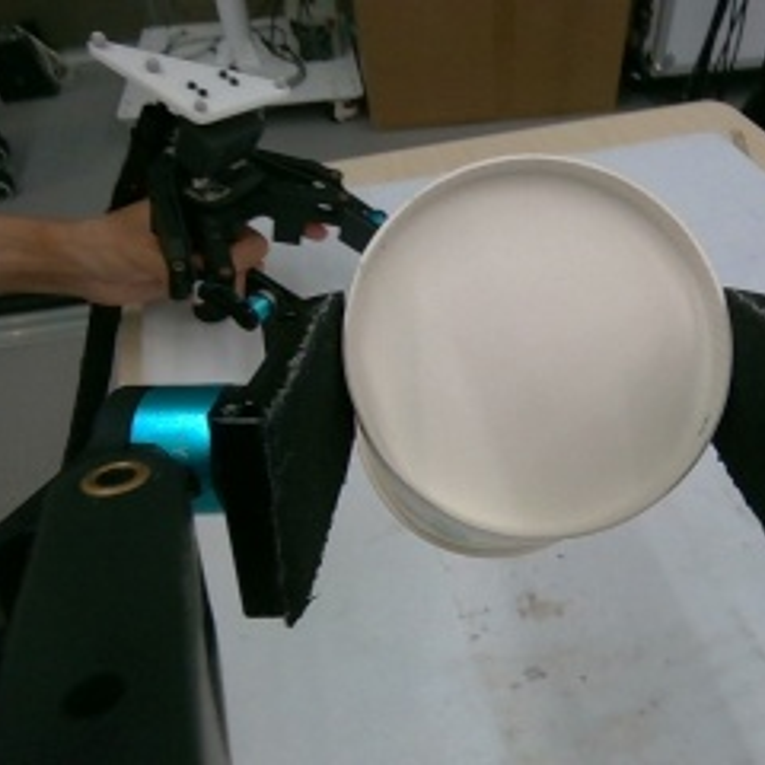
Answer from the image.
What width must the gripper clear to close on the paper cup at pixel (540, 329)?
About 0.055 m
